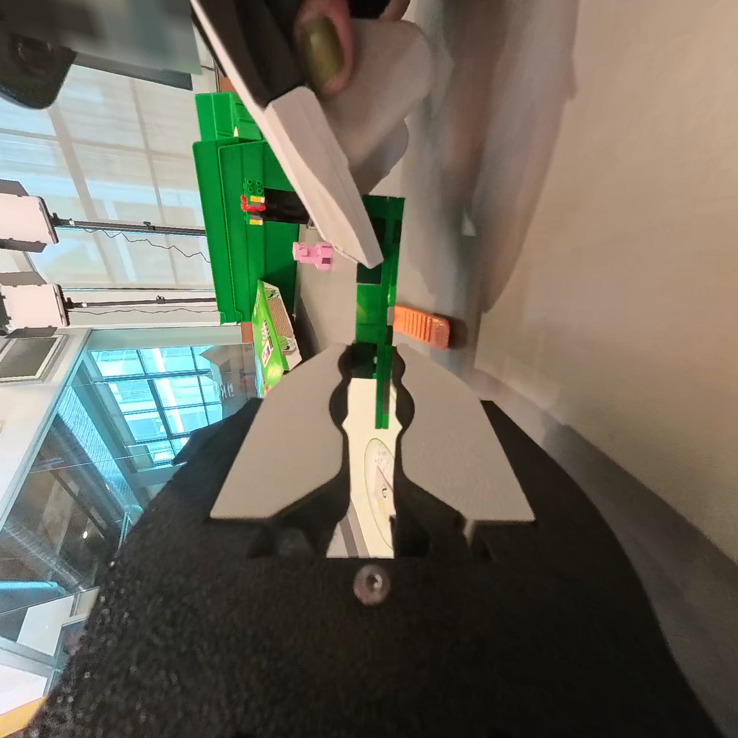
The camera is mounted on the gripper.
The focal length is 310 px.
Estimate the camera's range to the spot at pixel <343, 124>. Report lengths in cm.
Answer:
The depth is 10 centimetres.
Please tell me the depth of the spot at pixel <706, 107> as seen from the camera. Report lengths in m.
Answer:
Depth: 0.07 metres.
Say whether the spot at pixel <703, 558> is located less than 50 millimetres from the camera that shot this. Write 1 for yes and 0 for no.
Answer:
0
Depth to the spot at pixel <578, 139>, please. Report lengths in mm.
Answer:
It's roughly 92 millimetres from the lens.
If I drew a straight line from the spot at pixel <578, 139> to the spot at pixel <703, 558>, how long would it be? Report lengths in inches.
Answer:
Estimated: 5 inches.
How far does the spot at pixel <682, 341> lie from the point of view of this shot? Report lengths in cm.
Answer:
About 7 centimetres.
